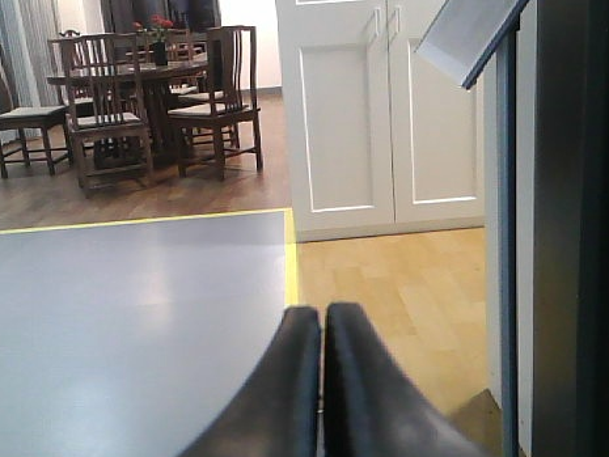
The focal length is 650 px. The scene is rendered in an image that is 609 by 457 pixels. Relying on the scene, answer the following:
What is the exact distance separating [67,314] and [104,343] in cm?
30.1

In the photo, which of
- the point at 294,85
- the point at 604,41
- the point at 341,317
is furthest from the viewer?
the point at 294,85

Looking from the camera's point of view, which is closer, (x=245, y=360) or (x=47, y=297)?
(x=245, y=360)

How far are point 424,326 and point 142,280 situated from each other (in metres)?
1.191

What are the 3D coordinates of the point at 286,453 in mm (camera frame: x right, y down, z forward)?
(-2, 25, 72)

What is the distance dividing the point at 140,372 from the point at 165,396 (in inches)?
6.06

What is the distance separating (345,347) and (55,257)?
303.7 cm

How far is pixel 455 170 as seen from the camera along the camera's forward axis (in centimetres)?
255.4

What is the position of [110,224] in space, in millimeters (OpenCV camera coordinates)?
(-944, -18, 3164)

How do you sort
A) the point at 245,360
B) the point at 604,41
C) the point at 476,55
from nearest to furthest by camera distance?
the point at 604,41, the point at 476,55, the point at 245,360

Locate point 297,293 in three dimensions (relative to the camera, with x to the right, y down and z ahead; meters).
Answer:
(-0.023, 0.229, 2.246)

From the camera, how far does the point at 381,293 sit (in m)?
2.154

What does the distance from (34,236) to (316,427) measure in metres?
3.308

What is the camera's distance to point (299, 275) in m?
2.376

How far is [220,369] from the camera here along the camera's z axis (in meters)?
1.957

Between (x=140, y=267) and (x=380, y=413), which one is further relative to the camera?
(x=140, y=267)

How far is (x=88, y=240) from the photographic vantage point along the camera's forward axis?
3.013m

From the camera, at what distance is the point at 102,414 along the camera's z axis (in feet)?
6.044

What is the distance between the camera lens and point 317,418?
97 millimetres

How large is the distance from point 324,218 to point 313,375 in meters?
2.503

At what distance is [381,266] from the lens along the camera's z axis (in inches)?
92.47

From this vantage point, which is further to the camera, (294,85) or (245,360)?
(294,85)

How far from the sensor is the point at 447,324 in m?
1.940
